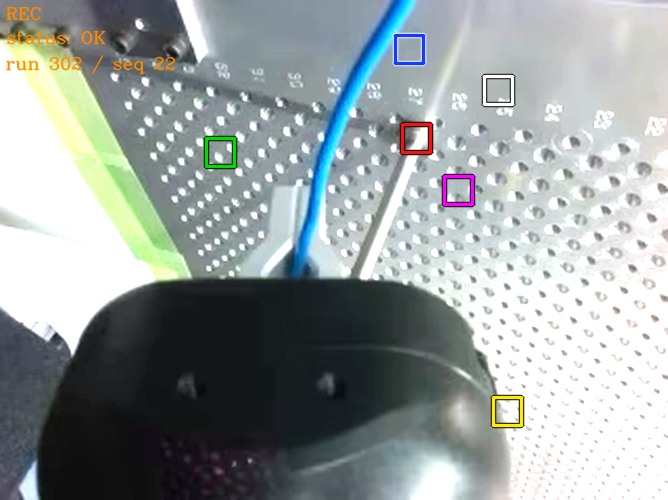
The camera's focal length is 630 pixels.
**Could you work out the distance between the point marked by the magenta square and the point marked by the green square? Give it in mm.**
141 millimetres

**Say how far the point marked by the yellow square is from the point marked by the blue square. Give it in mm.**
337 millimetres

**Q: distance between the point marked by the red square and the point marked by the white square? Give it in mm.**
45 millimetres

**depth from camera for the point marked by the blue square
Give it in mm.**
265 millimetres

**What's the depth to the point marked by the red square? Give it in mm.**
295 millimetres

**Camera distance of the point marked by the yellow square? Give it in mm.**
504 millimetres

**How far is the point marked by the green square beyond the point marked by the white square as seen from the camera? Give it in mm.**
103 millimetres

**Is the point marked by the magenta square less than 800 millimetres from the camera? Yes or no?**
Yes

